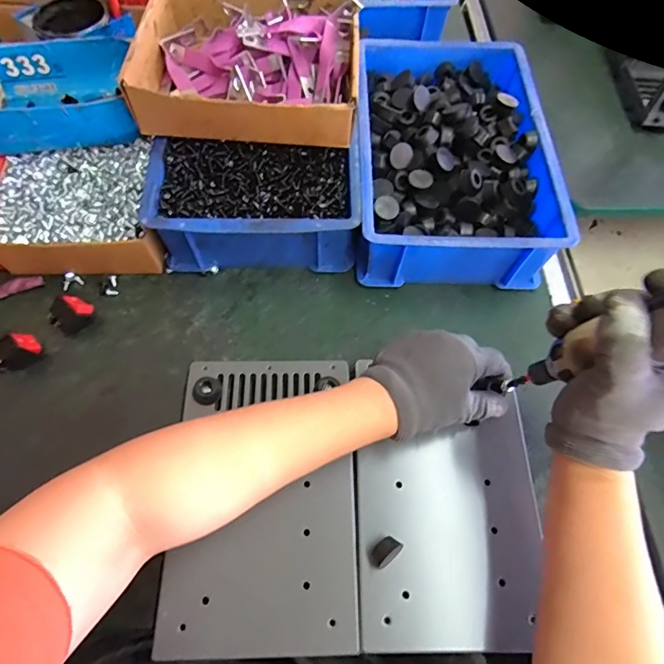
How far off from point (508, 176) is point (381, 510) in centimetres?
36.3

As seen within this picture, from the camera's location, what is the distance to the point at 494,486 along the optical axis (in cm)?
37.1

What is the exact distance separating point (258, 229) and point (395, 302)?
6.27 inches

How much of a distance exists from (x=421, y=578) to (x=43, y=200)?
1.643ft

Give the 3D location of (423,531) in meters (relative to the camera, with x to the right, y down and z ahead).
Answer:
(0.075, 0.162, 0.356)

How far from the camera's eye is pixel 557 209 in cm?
42.7

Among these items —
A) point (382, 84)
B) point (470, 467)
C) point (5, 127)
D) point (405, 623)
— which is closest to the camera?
point (405, 623)

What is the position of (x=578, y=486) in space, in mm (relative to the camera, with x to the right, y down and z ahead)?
(158, 99, 280)

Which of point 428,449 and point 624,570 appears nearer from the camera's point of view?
point 624,570

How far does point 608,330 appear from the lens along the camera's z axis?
0.241 metres

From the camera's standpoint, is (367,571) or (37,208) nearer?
(367,571)

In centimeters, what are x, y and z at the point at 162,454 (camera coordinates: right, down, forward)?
(-10.8, 7.8, 27.8)

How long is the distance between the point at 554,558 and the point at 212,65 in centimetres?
51.6

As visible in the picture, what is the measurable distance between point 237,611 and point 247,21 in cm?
54.0

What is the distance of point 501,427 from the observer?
0.394 m

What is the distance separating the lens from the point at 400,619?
32.7 centimetres

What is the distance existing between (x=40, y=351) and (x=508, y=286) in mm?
476

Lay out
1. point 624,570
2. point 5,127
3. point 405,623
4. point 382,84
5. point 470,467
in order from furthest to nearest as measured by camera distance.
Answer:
1. point 382,84
2. point 5,127
3. point 470,467
4. point 405,623
5. point 624,570

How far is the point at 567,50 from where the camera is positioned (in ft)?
2.183

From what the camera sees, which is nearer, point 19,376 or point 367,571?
point 367,571

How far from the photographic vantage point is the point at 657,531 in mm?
369

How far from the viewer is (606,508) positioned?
266 millimetres

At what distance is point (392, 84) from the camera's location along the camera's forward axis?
0.511 metres
